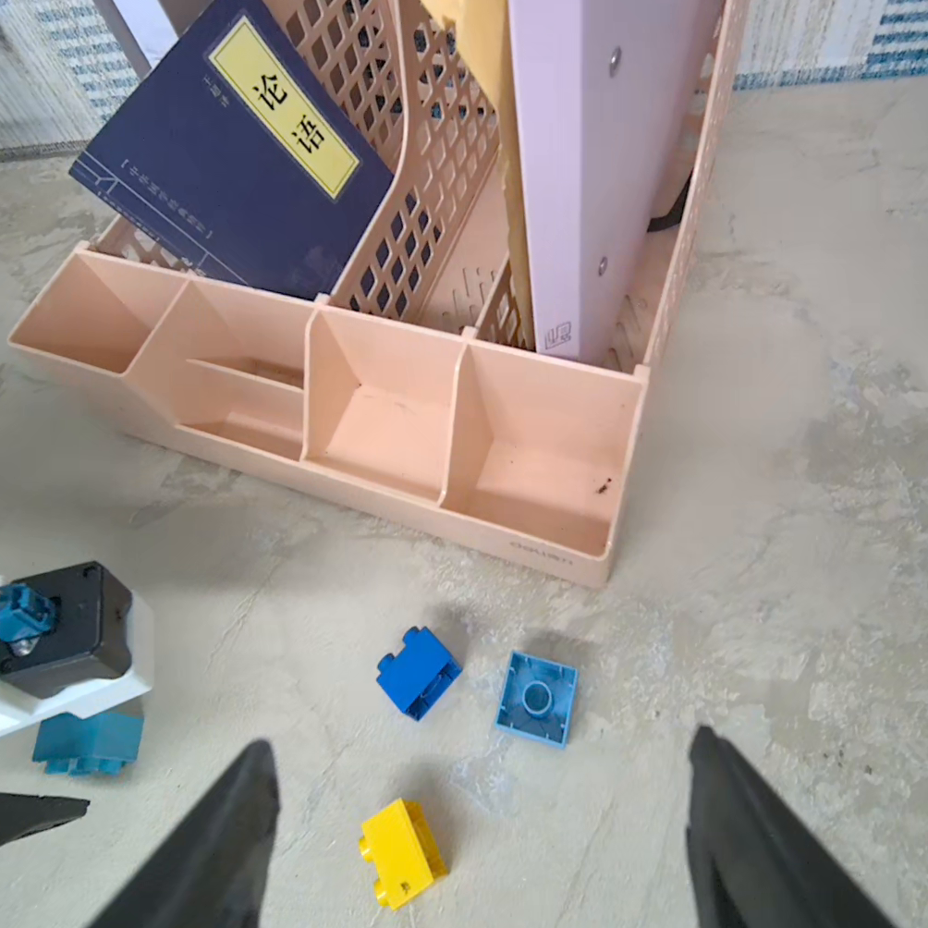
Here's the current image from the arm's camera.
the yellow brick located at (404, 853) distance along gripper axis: 9.2 cm.
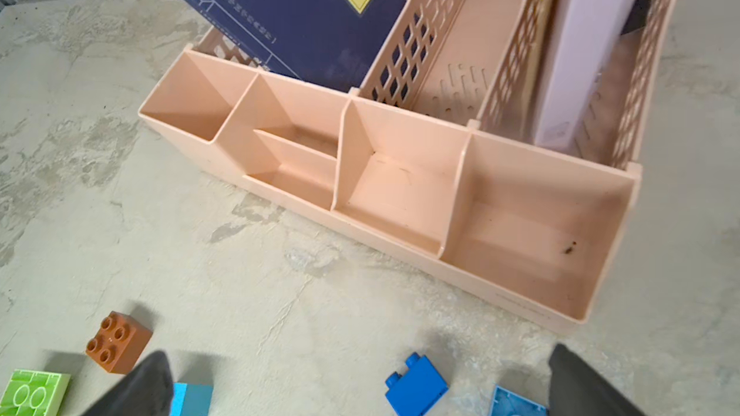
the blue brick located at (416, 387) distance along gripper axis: 8.6 cm.
